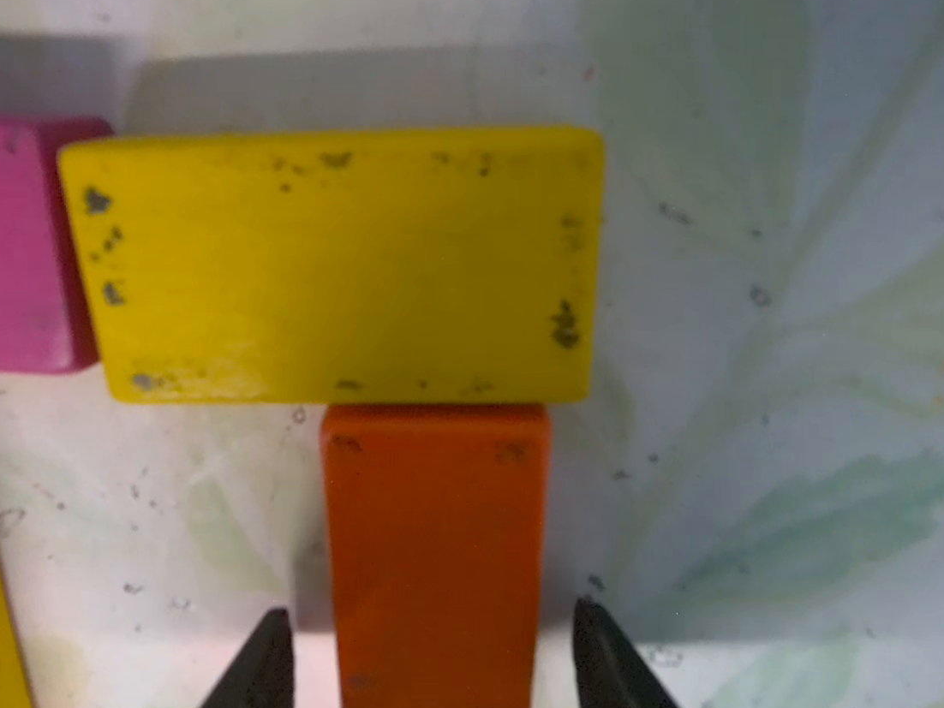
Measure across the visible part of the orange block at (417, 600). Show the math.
Actual span: about 2.8 cm
Opposite edges: (332, 600), (539, 600)
Apparent span = 539 - 332 = 207 px
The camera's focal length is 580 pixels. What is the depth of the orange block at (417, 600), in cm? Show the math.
Depth = focal length * actual span / apparent span = 580 * 2.8 / 207 = 7.8 cm
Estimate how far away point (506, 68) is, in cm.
7.1
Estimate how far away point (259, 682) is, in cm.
7.7
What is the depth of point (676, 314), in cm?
8.0
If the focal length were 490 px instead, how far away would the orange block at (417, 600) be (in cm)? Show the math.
Depth = focal length * actual span / apparent span = 490 * 2.8 / 207 = 6.6 cm
